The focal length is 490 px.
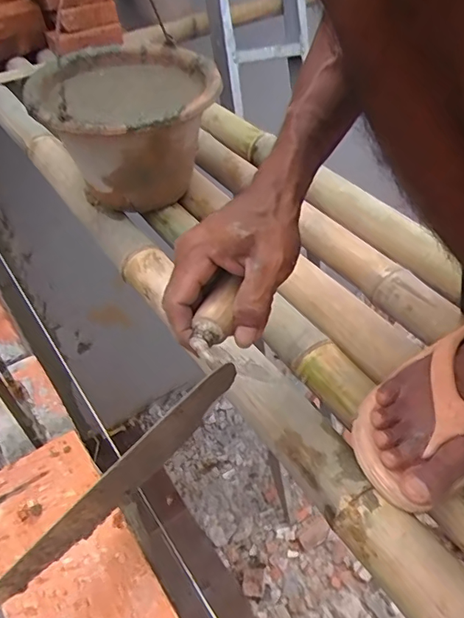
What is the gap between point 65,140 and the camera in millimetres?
596

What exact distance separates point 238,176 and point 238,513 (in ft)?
6.522

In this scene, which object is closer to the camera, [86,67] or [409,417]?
[409,417]

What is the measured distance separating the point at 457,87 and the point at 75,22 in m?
1.099

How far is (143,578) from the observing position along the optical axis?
27.2 centimetres

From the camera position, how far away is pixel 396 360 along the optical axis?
0.512m

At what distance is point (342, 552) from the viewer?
227.4 centimetres

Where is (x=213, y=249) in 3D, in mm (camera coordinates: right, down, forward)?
(-13, -41, 333)

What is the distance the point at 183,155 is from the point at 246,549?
2.088 meters

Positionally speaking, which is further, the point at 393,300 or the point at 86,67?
the point at 86,67

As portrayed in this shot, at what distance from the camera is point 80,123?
21.52 inches

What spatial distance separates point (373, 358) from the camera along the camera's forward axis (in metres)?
0.527

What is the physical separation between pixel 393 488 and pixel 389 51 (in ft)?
1.104

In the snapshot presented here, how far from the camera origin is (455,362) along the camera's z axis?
1.431 feet

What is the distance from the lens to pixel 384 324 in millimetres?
551

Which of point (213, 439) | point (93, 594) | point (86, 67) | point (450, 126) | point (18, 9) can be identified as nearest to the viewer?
point (450, 126)

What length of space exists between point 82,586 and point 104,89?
589mm

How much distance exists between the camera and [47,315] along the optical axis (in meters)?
2.085

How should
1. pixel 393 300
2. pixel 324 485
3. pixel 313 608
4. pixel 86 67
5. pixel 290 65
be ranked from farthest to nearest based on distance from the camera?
pixel 313 608 → pixel 290 65 → pixel 86 67 → pixel 393 300 → pixel 324 485

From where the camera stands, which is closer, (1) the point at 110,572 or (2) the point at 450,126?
(2) the point at 450,126

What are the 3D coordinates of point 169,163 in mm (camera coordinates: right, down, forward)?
(-84, -194, 648)

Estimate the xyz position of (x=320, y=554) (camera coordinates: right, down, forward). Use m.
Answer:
(0.414, 1.146, 2.266)

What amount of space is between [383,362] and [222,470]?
2.179 metres
